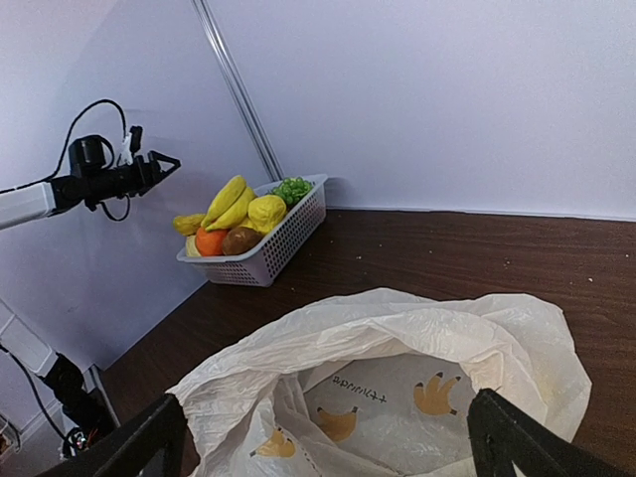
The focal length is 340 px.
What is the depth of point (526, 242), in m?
0.488
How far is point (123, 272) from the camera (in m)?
0.696
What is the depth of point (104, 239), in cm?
65.9
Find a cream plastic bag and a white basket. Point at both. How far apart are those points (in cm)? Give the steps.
Cream plastic bag: pixel (359, 385), depth ≈ 39.3 cm
White basket: pixel (256, 267), depth ≈ 63.1 cm
Offset in the image plane ≈ 21.2 cm
Depth offset = 63.1 − 39.3 = 23.8 cm
Total distance = √(offset in the image plane² + depth offset²) = √(21.2² + 23.8²) = 31.9 cm
